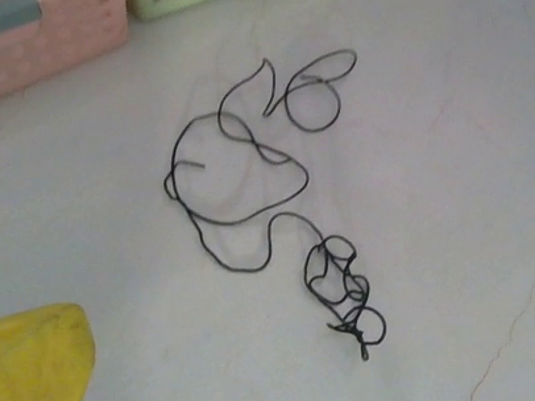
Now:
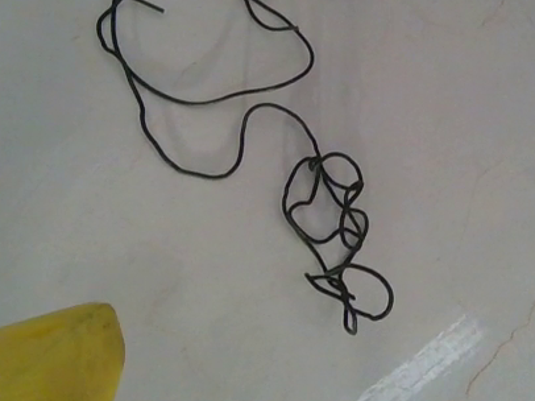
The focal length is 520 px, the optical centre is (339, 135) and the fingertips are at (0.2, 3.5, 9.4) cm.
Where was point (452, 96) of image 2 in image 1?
[416, 183]
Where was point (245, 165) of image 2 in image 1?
[275, 258]
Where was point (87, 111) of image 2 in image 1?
[165, 241]
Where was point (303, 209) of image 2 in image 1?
[320, 281]
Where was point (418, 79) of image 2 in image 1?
[387, 176]
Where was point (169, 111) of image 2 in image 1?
[218, 231]
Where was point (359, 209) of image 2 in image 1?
[360, 275]
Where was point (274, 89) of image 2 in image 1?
[285, 202]
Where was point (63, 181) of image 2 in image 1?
[157, 290]
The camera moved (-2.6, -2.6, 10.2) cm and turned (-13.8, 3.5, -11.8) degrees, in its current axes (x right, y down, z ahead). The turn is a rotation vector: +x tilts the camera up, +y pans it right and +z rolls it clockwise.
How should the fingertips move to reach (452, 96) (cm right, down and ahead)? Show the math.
In image 1: (416, 183)
Lens distortion: small
Corrected for the turn = (416, 183) rotated by (13.8, -3.5, 11.8) degrees = (386, 70)
Disparity in x = 386 - 452 = -66 px
Pixels from centre = 386 - 339 = 47 px
Depth = (focal length * move right - pixels from centre * move ahead) / disparity = (520 * (-2.6) - 47 * 10.2) / (-66) = (-1352 - 479.4) / (-66) = -1831.4 / (-66) = 27.7 cm
Right of the camera = (x - centre x) * depth / focal length = (452 - 339) * 27.7 / 520 = 6.0 cm
Down from the camera = (y - centre y) * depth / focal length = (96 - 135) * 27.7 / 520 = -2.1 cm
From the fingertips = (right, down, depth) - fingertips = (6.0, -2.1, 27.7) - (0.2, 3.5, 9.4) = (5.8, -5.6, 18.3) cm
Between the fingers? no
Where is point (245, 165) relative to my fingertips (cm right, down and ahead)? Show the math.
In image 1: (275, 258)
Lens distortion: small
Corrected for the turn = (275, 258) rotated by (13.8, -3.5, 11.8) degrees = (234, 113)
Disparity in y = 113 - 165 = -52 px
Pixels from centre = 113 - 135 = -22 px
Depth = (focal length * move down - pixels from centre * move ahead) / disparity = (520 * (-2.6) - (-22) * 10.2) / (-52) = (-1352 - (-224.4)) / (-52) = -1127.6 / (-52) = 21.7 cm
Right of the camera = (x - centre x) * depth / focal length = (245 - 339) * 21.7 / 520 = -3.9 cm
Down from the camera = (y - centre y) * depth / focal length = (165 - 135) * 21.7 / 520 = 1.3 cm
From the fingertips = (right, down, depth) - fingertips = (-3.9, 1.3, 21.7) - (0.2, 3.5, 9.4) = (-4.1, -2.2, 12.3) cm
Between the fingers? no
